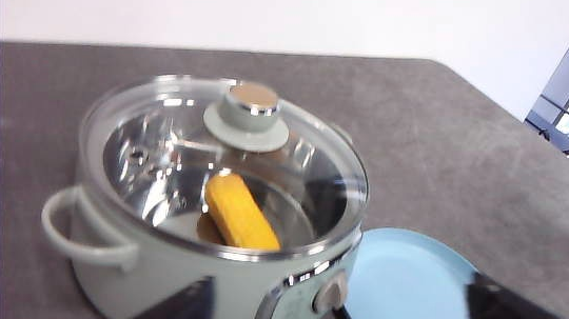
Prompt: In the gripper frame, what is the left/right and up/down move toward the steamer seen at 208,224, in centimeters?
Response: 13.5 left, then 12.6 down

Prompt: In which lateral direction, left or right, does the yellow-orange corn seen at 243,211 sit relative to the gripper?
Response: left

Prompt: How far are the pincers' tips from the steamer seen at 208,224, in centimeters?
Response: 37.3

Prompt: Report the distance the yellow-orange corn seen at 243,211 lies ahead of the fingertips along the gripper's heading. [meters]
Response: 0.300

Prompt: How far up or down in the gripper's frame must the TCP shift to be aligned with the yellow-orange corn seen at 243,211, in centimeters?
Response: 10.1 down

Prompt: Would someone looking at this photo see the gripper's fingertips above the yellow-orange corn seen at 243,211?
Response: no

